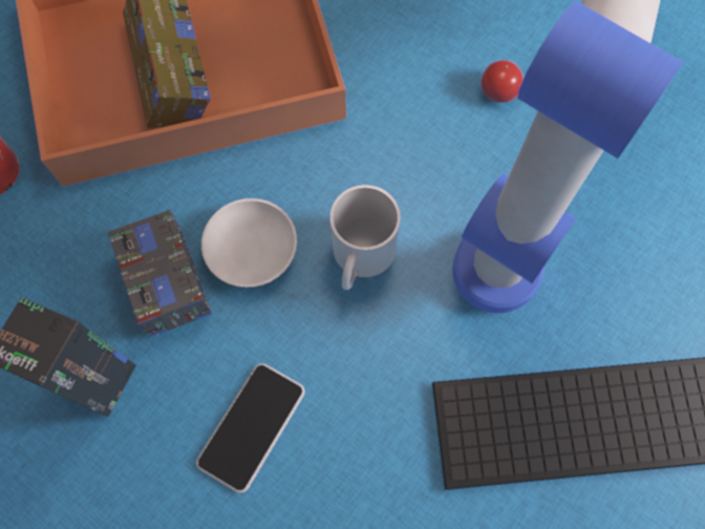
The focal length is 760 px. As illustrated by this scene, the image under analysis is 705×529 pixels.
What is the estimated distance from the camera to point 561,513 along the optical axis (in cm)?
89.8

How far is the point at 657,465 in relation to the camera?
0.902 meters

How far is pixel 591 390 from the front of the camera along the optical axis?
93.0cm

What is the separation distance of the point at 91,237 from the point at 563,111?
2.220 ft

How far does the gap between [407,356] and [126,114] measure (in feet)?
1.714

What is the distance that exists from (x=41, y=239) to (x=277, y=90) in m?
0.381

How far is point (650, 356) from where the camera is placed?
3.152ft

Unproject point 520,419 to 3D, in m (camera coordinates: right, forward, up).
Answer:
(0.207, 0.922, -0.190)

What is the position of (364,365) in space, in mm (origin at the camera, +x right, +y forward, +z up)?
(15, 961, -128)

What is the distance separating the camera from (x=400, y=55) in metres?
1.116

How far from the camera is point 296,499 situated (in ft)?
2.977

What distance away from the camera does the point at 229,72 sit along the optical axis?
110.4cm

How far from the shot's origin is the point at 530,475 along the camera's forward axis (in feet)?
2.951

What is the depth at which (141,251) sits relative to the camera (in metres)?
0.944

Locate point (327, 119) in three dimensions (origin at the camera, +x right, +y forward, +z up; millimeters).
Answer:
(-34, 1068, 205)

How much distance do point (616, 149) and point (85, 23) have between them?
33.65 inches

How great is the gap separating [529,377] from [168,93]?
587 mm

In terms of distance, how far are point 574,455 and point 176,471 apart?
48.0 cm
